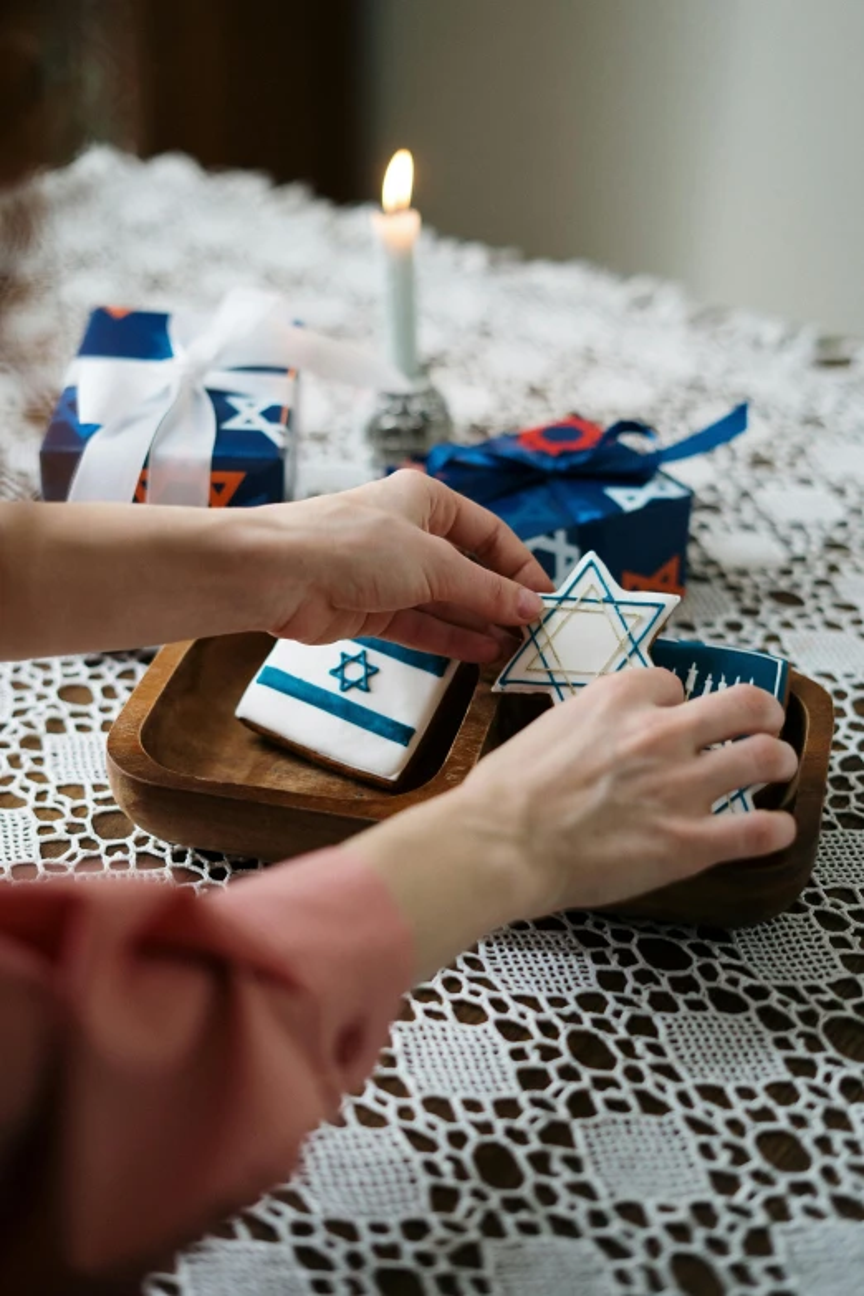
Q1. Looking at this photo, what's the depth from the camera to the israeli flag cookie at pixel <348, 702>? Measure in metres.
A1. approx. 0.853 m

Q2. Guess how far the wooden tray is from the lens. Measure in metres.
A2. approx. 0.785 m

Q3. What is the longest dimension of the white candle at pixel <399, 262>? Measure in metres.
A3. approx. 0.118 m

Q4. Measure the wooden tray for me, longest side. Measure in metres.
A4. approx. 0.302 m

